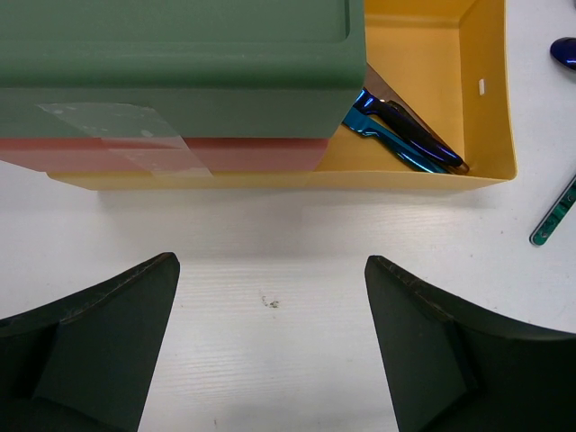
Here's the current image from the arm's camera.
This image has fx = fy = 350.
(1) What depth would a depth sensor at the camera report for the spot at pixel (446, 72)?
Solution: 0.351 m
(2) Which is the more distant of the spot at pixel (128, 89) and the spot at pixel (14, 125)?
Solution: the spot at pixel (14, 125)
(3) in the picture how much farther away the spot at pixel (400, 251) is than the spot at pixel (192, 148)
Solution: 0.141 m
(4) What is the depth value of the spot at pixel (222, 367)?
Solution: 0.316 m
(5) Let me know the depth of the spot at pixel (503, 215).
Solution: 0.338 m
